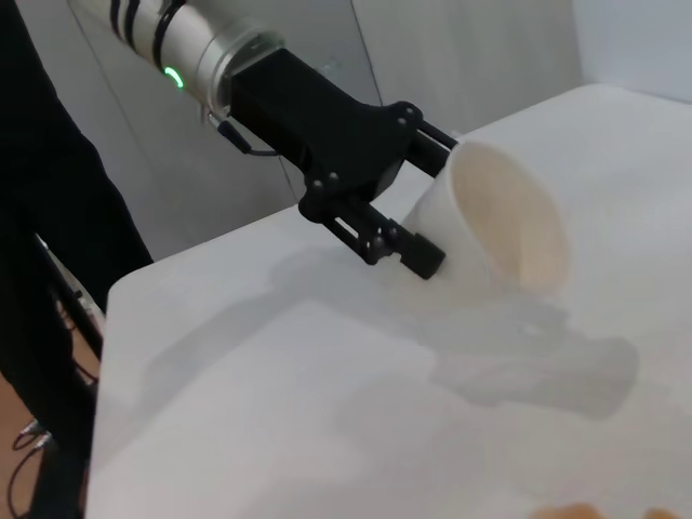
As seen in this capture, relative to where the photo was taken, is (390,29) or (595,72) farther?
(390,29)

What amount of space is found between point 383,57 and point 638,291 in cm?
163.4

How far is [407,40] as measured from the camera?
1.73m

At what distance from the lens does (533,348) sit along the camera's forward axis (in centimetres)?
42.3

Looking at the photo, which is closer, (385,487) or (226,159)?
(385,487)

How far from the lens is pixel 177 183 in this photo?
2064 mm

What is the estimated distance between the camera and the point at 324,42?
2.00 m

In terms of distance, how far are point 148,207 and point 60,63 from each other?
1.567ft

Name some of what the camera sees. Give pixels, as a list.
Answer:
- cup [504, 215]

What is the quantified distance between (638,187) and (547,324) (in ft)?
0.62

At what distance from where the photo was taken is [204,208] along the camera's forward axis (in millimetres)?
2124

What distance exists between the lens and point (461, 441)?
1.225 feet

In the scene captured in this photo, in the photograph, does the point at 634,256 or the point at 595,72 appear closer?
the point at 634,256

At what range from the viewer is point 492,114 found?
1.47 meters

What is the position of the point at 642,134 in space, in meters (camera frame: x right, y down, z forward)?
(0.277, -0.122, 0.634)

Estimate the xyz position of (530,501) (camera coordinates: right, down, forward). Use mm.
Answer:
(88, 119, 329)

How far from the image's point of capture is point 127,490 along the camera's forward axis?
418mm

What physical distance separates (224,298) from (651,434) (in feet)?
1.23
